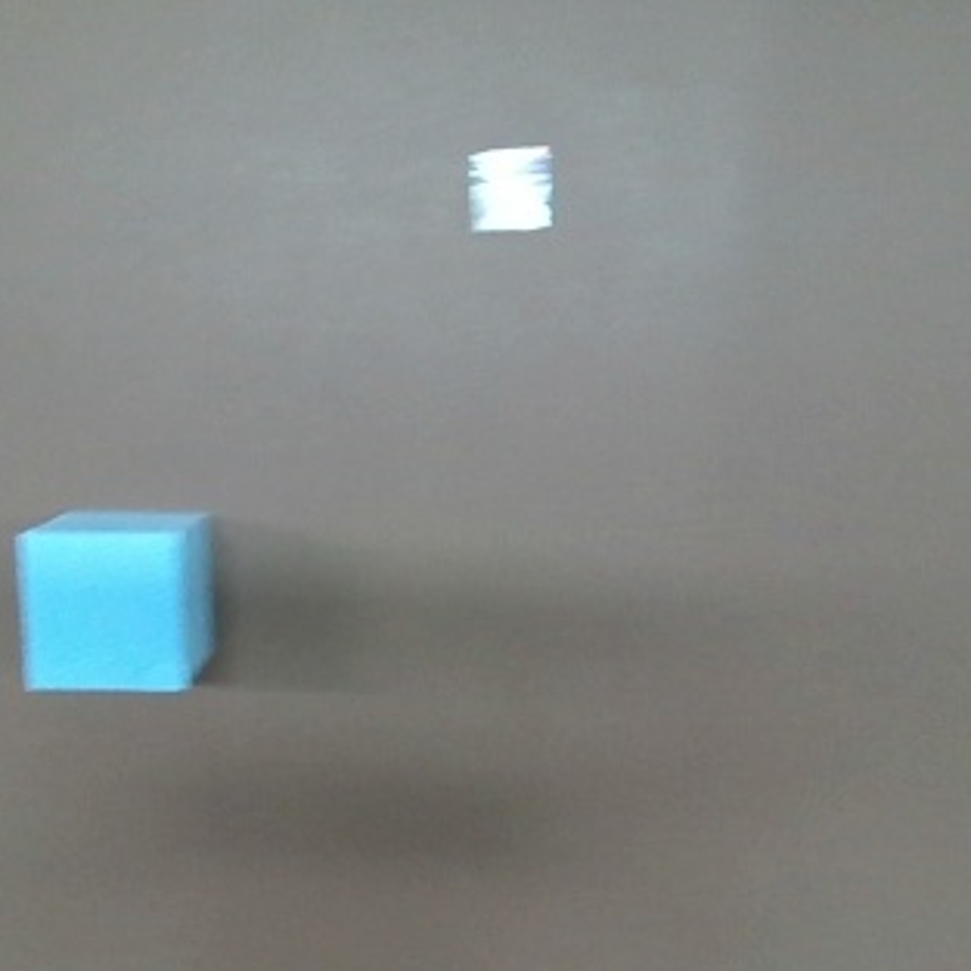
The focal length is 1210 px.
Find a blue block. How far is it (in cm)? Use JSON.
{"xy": [116, 584], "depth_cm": 44.7}
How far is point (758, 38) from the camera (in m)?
0.449
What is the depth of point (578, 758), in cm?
51.7
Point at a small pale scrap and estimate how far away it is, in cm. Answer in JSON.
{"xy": [510, 175], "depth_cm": 46.3}
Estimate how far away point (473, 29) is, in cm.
45.1
